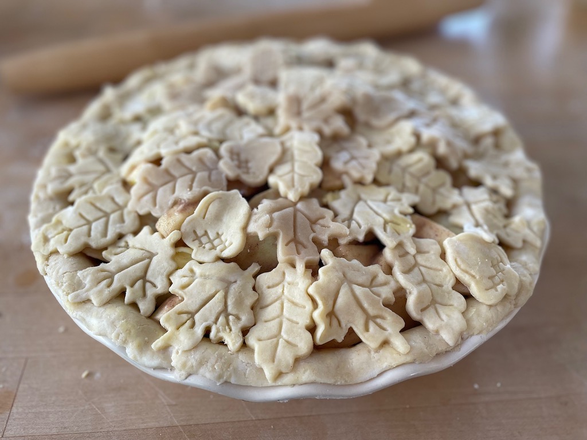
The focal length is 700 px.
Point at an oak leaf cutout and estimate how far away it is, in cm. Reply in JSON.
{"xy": [282, 320], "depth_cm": 30.7}
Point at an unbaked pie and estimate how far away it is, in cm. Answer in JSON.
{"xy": [287, 215], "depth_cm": 32.9}
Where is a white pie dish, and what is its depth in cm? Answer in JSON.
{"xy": [316, 387], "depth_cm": 30.0}
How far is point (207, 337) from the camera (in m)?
0.310
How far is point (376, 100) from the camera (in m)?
0.405
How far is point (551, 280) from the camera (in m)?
0.408
